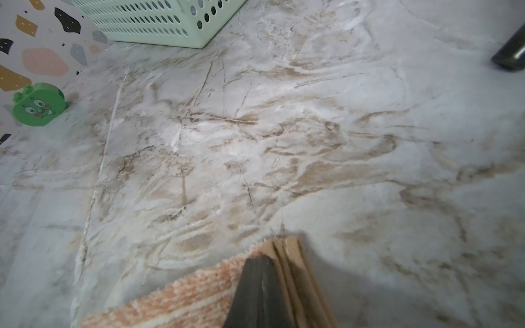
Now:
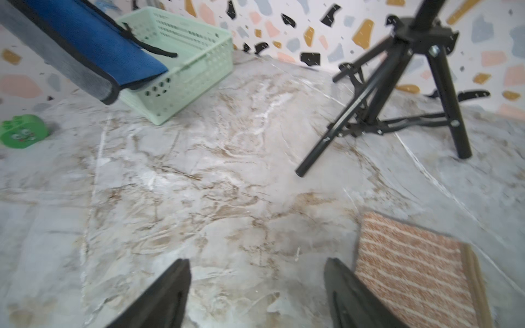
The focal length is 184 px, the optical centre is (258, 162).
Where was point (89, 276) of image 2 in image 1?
[82, 307]
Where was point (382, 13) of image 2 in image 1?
out of view
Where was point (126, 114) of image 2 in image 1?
[144, 63]
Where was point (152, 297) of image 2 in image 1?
on the gripper
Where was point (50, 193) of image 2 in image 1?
[58, 173]
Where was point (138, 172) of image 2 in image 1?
[158, 128]
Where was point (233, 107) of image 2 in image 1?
[292, 7]
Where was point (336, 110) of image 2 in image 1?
out of view
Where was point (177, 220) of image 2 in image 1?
[220, 200]
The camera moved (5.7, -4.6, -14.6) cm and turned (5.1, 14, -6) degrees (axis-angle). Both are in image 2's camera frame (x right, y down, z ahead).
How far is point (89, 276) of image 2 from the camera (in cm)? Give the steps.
Same point in image 1: (82, 307)
Lens distortion: small, but non-square pixels can throw off triangulation
Depth ≈ 22.9 cm
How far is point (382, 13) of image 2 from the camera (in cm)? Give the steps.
Same point in image 1: out of view, so can't triangulate
Depth ≈ 36.5 cm
